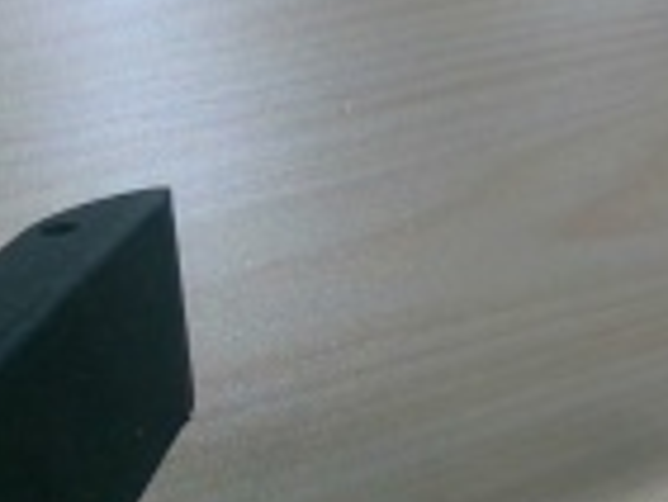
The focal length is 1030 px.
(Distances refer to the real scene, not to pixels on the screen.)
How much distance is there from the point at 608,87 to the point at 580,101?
0.038 feet

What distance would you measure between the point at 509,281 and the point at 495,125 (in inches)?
2.33

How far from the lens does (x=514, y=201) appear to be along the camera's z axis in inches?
9.55

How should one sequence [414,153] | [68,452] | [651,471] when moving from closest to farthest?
[68,452] → [651,471] → [414,153]

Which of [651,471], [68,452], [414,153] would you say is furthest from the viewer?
[414,153]

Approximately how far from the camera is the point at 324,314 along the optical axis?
22.0cm

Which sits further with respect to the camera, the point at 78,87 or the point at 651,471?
the point at 78,87

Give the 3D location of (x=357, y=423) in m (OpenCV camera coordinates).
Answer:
(0.005, 0.032, 0.197)

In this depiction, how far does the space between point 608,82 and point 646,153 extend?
0.04 m

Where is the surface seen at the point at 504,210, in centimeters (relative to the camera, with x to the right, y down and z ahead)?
(4.0, -0.9, 24.1)

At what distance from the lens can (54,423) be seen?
3.18 inches

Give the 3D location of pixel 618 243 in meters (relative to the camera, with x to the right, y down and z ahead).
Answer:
(0.065, -0.001, 0.228)

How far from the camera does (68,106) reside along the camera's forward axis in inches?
11.19

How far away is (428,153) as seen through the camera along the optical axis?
259 millimetres

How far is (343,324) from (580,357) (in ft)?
0.16

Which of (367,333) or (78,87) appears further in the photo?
(78,87)

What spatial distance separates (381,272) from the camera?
22.7 centimetres

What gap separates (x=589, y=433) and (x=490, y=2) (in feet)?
0.56

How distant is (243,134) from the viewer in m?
0.27

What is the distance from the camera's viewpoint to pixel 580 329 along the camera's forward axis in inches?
8.29

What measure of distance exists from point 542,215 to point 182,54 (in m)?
0.12

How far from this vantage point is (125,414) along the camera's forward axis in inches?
3.62

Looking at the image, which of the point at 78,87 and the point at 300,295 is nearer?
the point at 300,295
